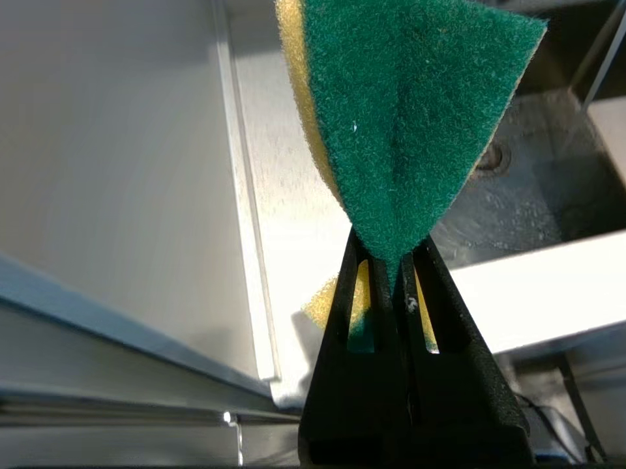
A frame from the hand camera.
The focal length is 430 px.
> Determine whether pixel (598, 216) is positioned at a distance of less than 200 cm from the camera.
yes
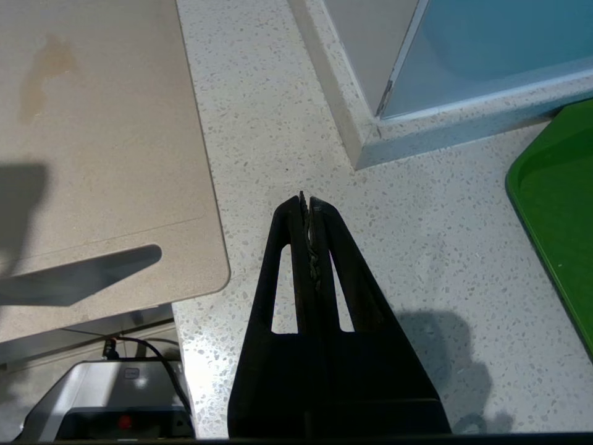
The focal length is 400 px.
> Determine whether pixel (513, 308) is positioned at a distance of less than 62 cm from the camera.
yes
